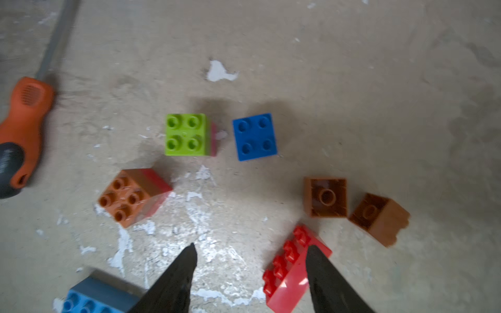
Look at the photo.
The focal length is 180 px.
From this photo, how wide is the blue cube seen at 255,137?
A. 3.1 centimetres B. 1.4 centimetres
A. 3.1 centimetres
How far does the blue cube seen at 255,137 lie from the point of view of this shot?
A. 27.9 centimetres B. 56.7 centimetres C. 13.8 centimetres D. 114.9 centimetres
C. 13.8 centimetres
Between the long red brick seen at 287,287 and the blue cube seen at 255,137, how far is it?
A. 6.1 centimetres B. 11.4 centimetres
B. 11.4 centimetres
